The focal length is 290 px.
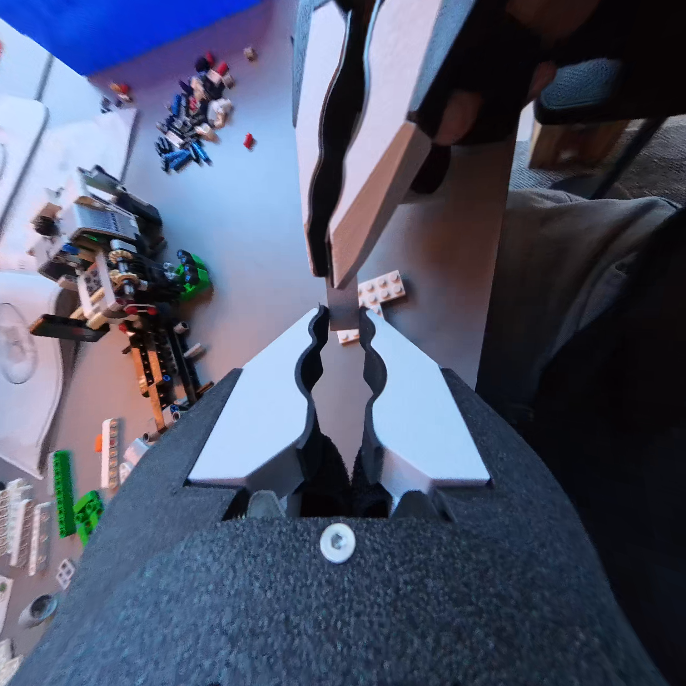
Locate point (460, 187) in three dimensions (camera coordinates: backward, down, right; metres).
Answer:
(-0.174, -0.094, 0.071)

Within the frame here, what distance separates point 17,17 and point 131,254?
328mm

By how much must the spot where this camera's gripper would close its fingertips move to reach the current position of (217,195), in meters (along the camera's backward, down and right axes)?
(-0.093, -0.111, -0.107)

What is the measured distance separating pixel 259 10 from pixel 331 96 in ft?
0.863

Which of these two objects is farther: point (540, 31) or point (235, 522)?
point (540, 31)

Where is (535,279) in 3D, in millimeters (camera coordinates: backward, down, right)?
(-288, -63, 192)

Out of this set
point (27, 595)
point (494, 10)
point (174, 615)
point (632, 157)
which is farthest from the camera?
point (632, 157)

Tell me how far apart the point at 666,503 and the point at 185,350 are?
0.948 ft

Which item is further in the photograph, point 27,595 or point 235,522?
point 27,595

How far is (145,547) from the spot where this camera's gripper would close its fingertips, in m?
0.118

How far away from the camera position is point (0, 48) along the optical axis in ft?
2.817

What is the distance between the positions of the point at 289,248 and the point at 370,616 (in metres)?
0.207

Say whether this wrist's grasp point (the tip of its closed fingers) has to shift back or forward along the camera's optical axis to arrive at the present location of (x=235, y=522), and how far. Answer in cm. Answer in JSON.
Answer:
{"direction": "back", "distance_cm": 10.0}

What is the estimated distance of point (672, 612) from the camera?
10.9cm

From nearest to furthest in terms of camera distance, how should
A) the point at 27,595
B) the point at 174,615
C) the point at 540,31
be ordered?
the point at 174,615 < the point at 540,31 < the point at 27,595

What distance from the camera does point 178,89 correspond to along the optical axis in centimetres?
28.7

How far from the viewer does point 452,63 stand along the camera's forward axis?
8.1 cm

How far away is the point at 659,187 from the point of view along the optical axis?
73.5cm

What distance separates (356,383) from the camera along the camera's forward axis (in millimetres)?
179

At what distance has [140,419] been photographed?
0.239m

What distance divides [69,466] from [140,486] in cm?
29.4

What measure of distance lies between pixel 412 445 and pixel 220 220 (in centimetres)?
24.3

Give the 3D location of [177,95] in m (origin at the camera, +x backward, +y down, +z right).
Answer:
(-0.277, -0.238, -0.160)

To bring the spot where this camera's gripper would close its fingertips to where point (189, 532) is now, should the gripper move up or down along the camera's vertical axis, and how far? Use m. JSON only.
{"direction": "down", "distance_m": 0.050}

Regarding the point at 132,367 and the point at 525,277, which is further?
the point at 525,277

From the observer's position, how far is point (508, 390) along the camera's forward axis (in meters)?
0.294

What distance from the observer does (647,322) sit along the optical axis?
6.18 inches
